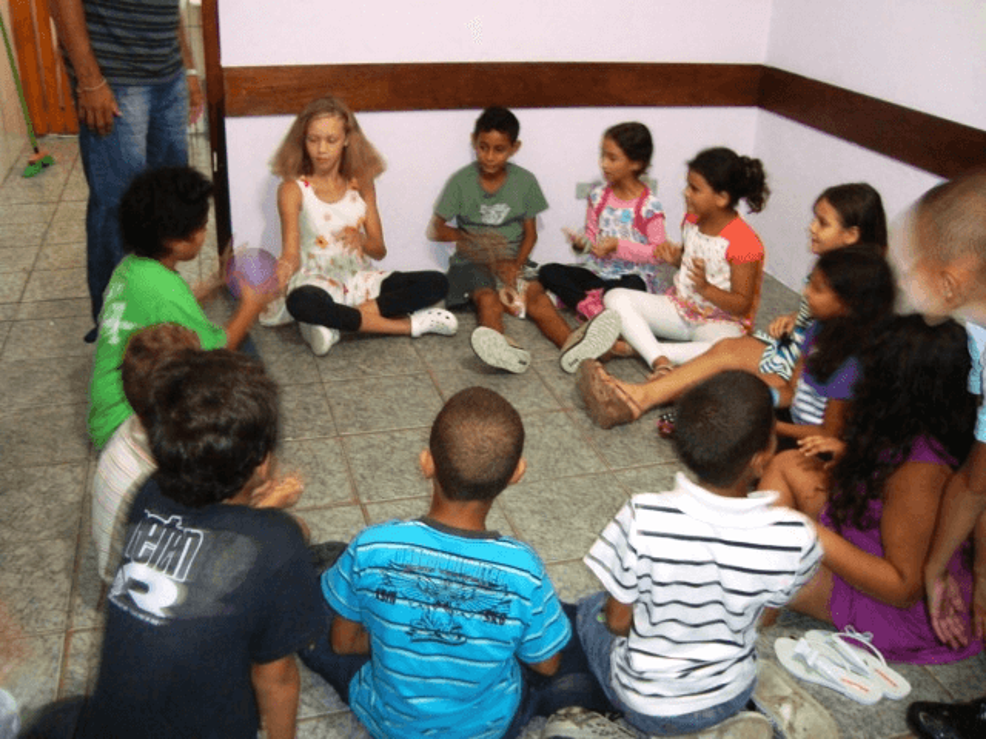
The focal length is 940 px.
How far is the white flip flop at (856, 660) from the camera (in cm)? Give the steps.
Edges: (812, 630), (906, 696)
Real size ≈ 23.4 cm
Apparent size = √((906 - 812)² + (696 - 630)²) = 115 px
Depth = focal length · real size / apparent size = 940 · 23.4 / 115 = 191.3 cm
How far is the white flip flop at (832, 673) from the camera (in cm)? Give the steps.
Edges: (776, 640), (877, 703)
Real size ≈ 23.8 cm
Apparent size = √((877 - 776)² + (703 - 640)²) = 119 px
Depth = focal length · real size / apparent size = 940 · 23.8 / 119 = 188.0 cm
